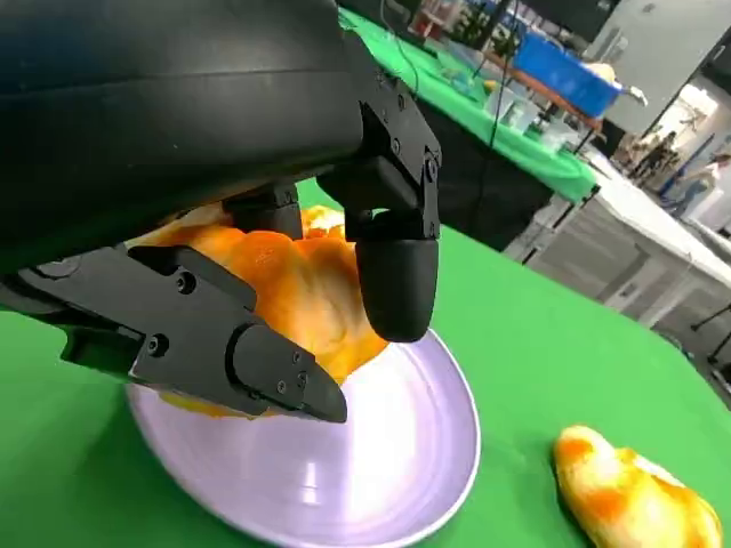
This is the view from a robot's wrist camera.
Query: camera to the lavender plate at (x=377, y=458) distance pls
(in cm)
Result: Looks like 23.7 cm.
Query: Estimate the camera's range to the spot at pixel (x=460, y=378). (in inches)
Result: About 11.2 in.
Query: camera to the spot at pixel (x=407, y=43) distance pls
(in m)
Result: I'd estimate 1.036 m.
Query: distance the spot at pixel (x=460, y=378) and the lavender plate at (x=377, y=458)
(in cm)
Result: Estimated: 7.8 cm.
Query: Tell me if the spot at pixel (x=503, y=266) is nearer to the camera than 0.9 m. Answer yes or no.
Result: Yes
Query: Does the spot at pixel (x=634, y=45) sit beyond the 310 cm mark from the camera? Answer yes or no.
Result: No
